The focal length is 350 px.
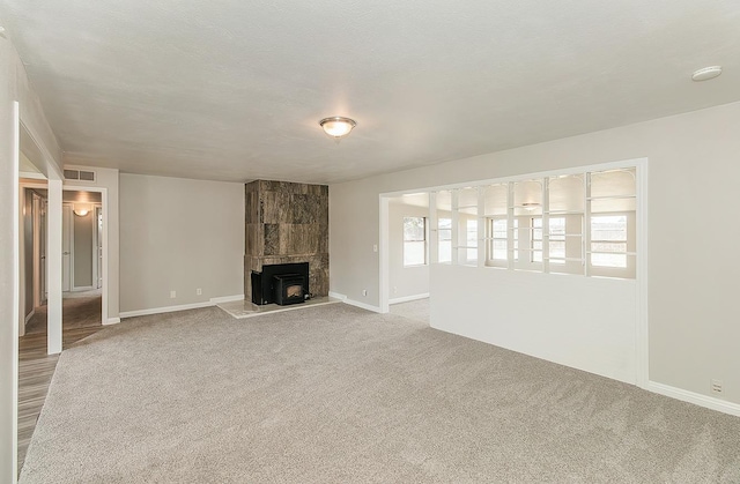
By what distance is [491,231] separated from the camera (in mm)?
8883

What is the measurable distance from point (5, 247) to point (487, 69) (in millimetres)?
2869

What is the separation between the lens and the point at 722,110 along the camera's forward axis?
293 cm

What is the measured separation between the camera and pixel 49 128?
11.0 ft

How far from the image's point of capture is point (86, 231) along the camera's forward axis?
9.21 metres

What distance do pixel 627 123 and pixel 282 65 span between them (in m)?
3.22

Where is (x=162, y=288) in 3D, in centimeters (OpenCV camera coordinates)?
(-387, 86, 656)

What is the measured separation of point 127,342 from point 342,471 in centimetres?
403

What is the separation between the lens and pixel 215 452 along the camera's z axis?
94.3 inches

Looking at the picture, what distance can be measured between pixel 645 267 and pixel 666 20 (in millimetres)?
2400

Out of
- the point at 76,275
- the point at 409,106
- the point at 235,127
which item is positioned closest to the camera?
the point at 409,106

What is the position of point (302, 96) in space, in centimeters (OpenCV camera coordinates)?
(-52, -112, 270)

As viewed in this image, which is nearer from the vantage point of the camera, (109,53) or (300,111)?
(109,53)

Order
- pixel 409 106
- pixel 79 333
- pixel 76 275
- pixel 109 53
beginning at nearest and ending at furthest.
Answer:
pixel 109 53 < pixel 409 106 < pixel 79 333 < pixel 76 275

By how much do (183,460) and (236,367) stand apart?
5.28 ft

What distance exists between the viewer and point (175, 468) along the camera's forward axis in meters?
2.23

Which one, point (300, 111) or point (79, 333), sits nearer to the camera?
point (300, 111)

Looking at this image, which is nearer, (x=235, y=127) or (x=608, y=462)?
(x=608, y=462)

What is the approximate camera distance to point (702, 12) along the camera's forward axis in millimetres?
1680

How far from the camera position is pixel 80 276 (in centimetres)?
910

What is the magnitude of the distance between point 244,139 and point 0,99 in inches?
93.5

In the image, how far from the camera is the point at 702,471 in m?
2.19

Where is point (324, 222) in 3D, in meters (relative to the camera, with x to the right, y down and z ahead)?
(-1.01, -0.43, 7.79)
